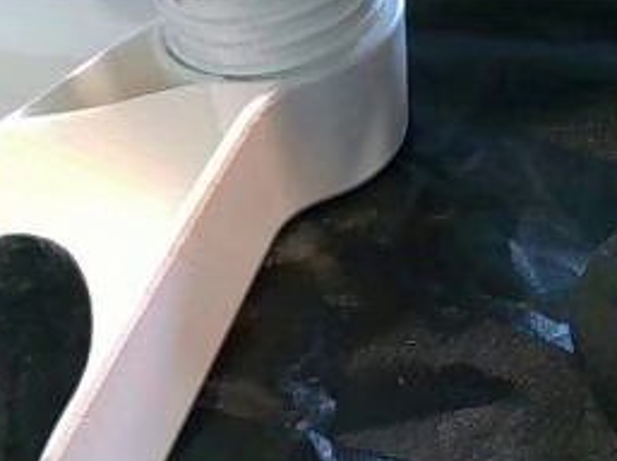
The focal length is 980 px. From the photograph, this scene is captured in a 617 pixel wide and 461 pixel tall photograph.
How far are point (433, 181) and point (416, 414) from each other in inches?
2.37

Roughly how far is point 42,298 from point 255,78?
0.350 feet

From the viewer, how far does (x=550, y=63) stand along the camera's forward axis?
0.229 meters

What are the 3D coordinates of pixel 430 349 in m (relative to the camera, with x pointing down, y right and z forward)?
(0.021, 0.022, 0.179)

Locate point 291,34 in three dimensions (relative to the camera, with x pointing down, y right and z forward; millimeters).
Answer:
(-37, -3, 183)

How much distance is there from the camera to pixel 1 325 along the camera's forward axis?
3.17 inches

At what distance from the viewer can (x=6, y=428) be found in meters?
0.080

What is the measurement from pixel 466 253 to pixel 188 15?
72 mm

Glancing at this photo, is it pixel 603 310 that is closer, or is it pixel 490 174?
pixel 603 310

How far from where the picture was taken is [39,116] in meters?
0.188

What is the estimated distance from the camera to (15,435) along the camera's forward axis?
0.082m

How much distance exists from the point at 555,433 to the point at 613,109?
3.32 inches

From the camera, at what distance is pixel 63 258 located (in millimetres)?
98

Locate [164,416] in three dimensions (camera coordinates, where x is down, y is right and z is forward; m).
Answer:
(0.032, -0.025, 0.166)

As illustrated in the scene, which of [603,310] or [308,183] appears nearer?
[603,310]

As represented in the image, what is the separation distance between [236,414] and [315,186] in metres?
0.053

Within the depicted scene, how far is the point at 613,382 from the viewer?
0.325 ft

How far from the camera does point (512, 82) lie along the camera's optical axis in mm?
228

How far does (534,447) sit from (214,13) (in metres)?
0.095

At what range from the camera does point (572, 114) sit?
217 mm

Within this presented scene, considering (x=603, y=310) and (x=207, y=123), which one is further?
(x=207, y=123)
